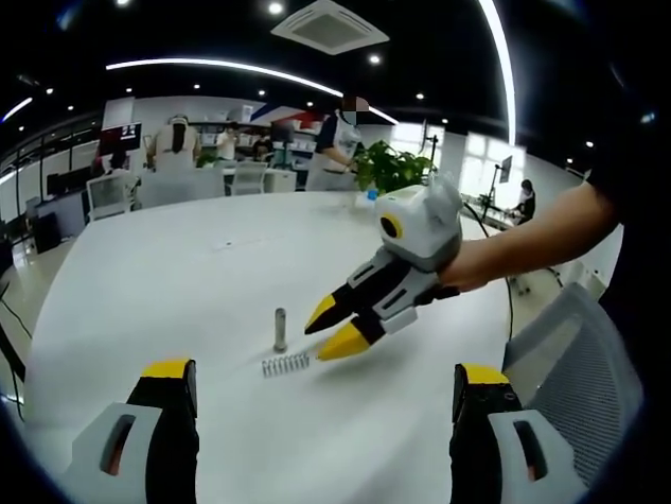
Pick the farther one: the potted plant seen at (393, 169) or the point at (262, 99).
The point at (262, 99) is further away.
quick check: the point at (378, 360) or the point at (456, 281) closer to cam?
That's the point at (456, 281).
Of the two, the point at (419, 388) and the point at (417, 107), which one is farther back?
The point at (417, 107) is further.
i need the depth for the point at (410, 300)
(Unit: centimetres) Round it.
The camera is 19 cm from the point at (410, 300).
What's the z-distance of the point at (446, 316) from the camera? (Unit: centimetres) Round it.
The point at (446, 316) sits about 34 cm away.
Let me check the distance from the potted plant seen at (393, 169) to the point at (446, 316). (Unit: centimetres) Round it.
Best guess: 64 cm.
